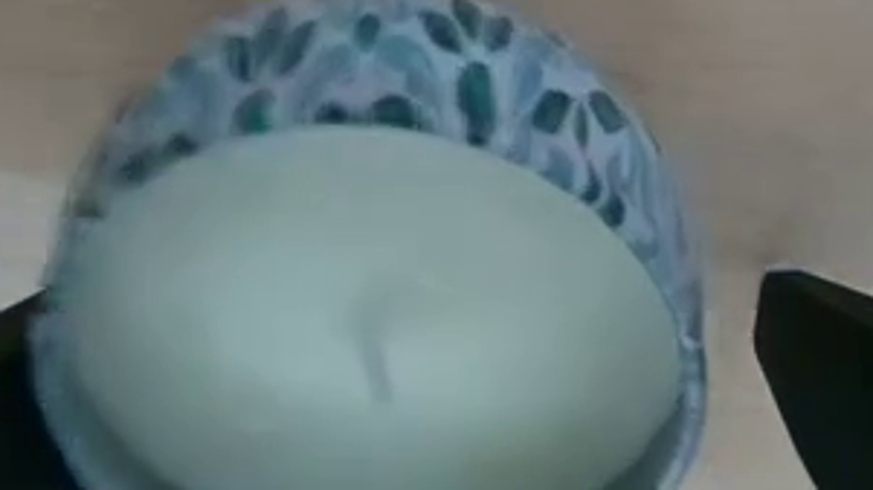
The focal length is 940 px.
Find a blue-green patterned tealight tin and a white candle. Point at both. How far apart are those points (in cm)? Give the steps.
Blue-green patterned tealight tin: at (355, 53), depth ≈ 8.3 cm
White candle: at (372, 349), depth ≈ 9.2 cm
Gap in the image plane ≈ 2.8 cm
Depth gap = 9.2 − 8.3 = 0.9 cm
Distance = √(gap in the image plane² + depth gap²) = √(2.8² + 0.9²) = 2.9 cm
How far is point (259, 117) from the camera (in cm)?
8.1
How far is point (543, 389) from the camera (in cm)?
9.1
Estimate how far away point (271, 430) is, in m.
0.097
